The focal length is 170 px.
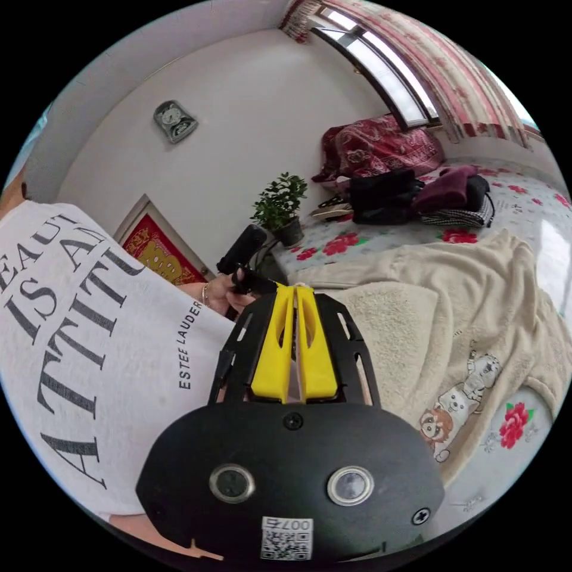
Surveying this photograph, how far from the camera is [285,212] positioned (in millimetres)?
951

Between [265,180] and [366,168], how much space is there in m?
0.795

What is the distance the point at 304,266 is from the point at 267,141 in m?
1.190

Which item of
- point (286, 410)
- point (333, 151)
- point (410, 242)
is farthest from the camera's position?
point (333, 151)

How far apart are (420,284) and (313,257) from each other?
1.809ft

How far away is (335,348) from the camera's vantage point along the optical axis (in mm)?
73

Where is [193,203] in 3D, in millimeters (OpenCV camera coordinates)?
(-775, -737, 1152)

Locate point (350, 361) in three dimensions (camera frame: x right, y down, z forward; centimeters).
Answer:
(2.8, 3.1, 6.7)

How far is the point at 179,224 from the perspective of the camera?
119.5 cm

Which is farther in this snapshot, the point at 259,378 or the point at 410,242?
the point at 410,242

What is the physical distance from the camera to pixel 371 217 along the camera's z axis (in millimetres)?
699

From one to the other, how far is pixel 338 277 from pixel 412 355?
0.372 meters

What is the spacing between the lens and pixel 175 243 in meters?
1.321

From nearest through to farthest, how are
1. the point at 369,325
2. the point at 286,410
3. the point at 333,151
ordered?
the point at 286,410 → the point at 369,325 → the point at 333,151

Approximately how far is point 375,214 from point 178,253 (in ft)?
5.257

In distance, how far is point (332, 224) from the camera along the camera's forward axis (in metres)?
1.014

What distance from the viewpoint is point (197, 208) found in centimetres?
117.8

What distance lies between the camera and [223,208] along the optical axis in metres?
1.230

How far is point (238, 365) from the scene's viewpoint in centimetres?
6.8

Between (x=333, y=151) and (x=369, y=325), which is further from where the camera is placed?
(x=333, y=151)

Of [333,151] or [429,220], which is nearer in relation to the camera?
[429,220]

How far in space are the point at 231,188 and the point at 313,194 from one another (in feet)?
2.280

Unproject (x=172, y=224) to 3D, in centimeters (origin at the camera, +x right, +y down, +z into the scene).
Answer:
(-99.7, -58.4, 118.7)
